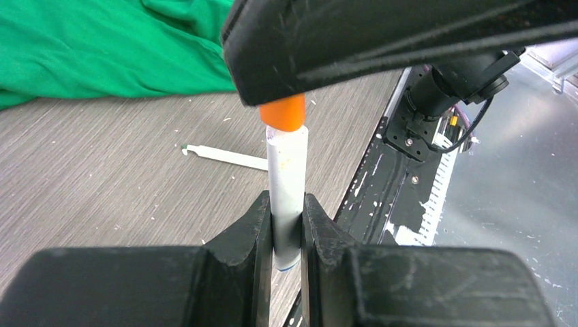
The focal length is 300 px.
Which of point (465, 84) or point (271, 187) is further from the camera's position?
point (465, 84)

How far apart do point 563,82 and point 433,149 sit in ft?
1.339

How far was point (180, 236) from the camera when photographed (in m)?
0.304

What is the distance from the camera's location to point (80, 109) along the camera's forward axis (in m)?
0.322

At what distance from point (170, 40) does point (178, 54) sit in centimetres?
2.4

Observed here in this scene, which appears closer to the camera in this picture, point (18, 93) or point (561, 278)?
point (18, 93)

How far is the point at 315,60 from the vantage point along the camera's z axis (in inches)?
2.27

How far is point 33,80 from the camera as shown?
0.932ft

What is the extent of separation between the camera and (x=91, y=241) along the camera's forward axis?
281 mm

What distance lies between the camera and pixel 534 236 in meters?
0.430

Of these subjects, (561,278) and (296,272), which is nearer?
(296,272)

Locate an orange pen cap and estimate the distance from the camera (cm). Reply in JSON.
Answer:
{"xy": [283, 112], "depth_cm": 7.8}

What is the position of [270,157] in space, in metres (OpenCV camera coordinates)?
(-0.006, -0.002, 0.095)

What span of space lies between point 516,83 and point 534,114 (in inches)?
2.68

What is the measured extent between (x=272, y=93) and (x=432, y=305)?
0.148 feet

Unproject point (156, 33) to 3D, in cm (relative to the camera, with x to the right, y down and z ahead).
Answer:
(-16.8, -16.8, 37.0)

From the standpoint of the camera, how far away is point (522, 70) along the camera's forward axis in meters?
0.574

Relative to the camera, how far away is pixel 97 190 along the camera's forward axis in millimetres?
298

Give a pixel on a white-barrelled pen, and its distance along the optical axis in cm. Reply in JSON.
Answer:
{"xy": [285, 170], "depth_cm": 9.6}
